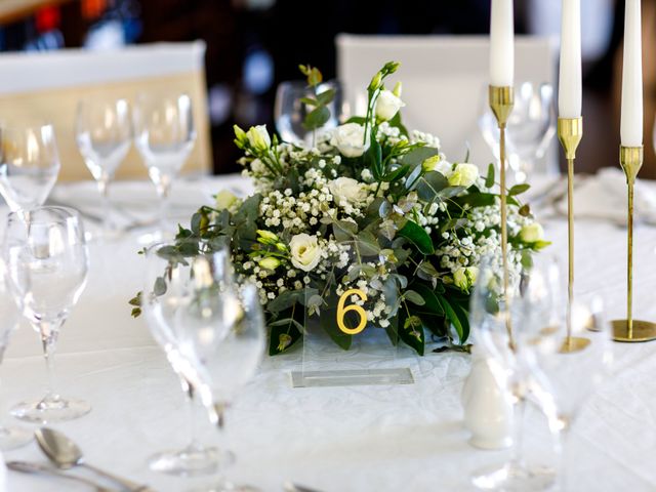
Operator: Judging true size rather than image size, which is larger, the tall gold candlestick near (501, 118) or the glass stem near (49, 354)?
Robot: the tall gold candlestick
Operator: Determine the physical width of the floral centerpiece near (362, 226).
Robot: around 1.2 feet
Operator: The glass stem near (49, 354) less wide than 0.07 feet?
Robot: yes
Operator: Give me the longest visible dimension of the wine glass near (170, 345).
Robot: around 0.7 feet
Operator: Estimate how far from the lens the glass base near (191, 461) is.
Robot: around 4.5 feet
